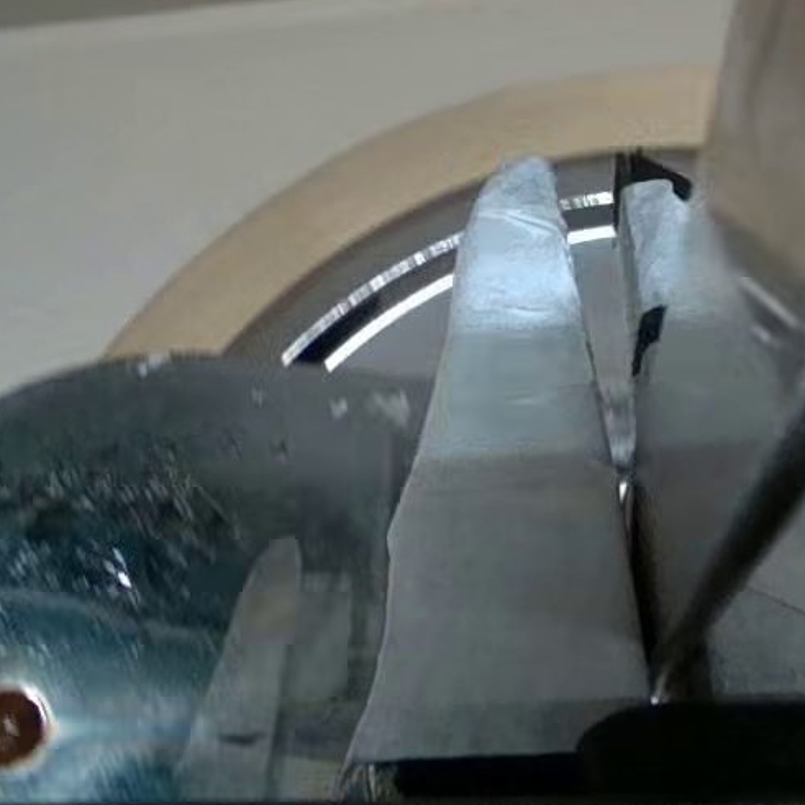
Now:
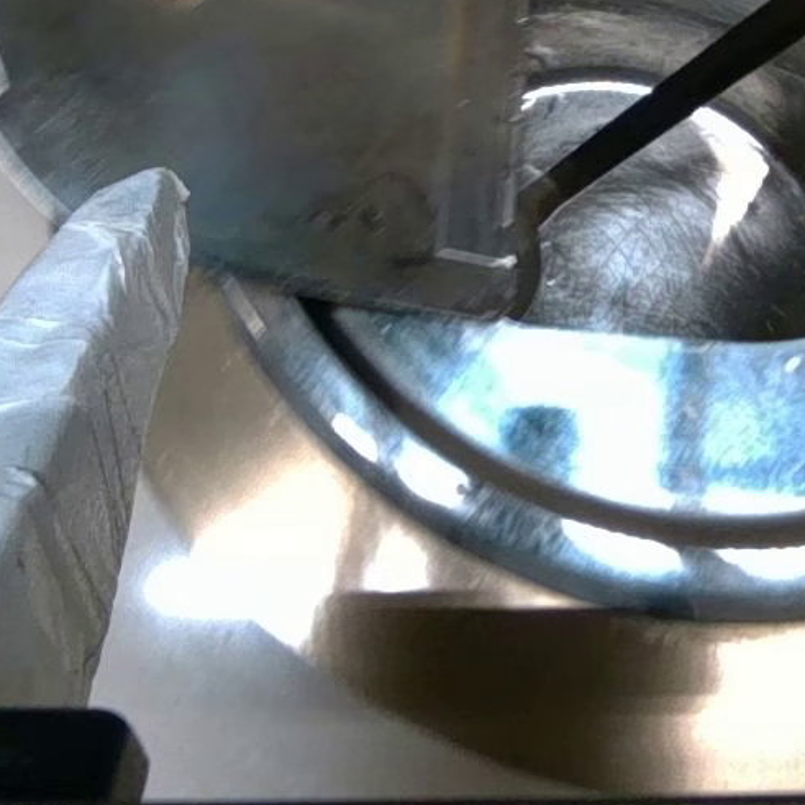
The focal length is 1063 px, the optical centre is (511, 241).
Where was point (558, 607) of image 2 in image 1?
out of view
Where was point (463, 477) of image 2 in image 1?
out of view
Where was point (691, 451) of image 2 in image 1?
out of view
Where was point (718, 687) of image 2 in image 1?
out of view
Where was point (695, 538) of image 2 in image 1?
out of view
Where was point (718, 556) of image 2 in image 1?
out of view
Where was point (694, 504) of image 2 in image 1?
out of view
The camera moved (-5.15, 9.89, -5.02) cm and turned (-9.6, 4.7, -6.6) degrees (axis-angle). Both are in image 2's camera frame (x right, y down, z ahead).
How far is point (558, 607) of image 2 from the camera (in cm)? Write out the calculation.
In image 1: out of view, so can't triangulate
Estimated depth ≈ 21.2 cm
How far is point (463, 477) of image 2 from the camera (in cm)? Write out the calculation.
In image 1: out of view, so can't triangulate
Estimated depth ≈ 21.4 cm
